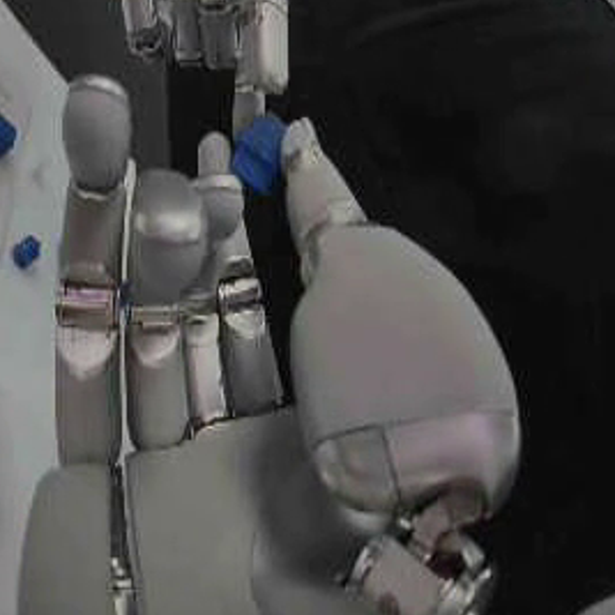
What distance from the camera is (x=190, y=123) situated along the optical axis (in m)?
0.854

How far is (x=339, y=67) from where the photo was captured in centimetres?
80.8

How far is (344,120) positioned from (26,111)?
0.762 meters

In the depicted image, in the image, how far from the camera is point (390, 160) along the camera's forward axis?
0.741 meters

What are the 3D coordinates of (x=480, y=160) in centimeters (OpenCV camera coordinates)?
(46.3, -29.0, 70.8)

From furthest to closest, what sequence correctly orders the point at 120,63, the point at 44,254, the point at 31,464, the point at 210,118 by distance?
the point at 210,118
the point at 120,63
the point at 44,254
the point at 31,464

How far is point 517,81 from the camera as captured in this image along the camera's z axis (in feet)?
2.377

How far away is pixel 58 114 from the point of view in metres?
0.189

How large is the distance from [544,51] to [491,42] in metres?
0.213

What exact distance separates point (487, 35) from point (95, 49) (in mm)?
1109

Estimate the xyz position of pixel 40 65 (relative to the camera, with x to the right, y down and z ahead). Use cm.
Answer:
(-22.4, -15.1, 16.1)

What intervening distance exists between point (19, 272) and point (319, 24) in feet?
3.446

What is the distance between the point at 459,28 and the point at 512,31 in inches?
8.32

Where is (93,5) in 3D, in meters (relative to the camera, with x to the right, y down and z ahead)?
(-0.261, -0.282, 0.239)

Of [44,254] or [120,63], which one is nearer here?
[44,254]

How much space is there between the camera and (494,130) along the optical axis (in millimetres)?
713

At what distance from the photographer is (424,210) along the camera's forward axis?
0.711 meters

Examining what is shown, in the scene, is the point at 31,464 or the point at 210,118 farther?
the point at 210,118

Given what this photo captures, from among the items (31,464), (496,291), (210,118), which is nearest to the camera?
(31,464)

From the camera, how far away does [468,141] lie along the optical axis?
0.719m

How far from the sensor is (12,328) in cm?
13.6

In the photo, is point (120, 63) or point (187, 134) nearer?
point (120, 63)

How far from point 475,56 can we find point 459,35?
0.087m
